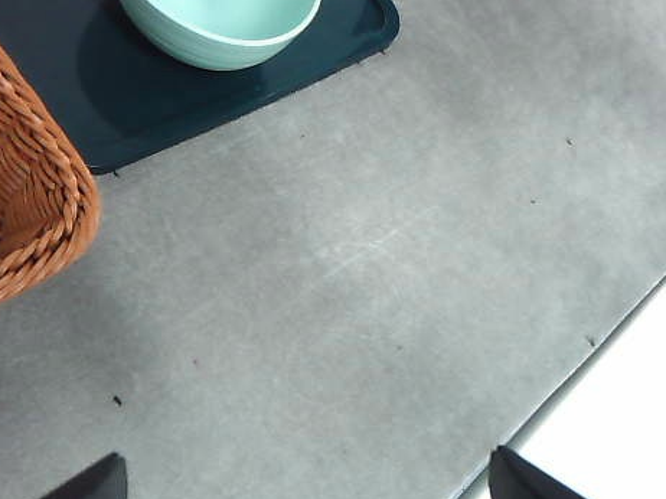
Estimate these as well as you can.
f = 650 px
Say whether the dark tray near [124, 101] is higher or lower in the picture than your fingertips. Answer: higher
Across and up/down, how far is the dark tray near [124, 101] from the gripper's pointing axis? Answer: left by 10.4 cm, then up by 5.2 cm
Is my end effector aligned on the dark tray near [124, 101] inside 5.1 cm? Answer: no
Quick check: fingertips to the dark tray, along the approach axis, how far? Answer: 27.5 cm
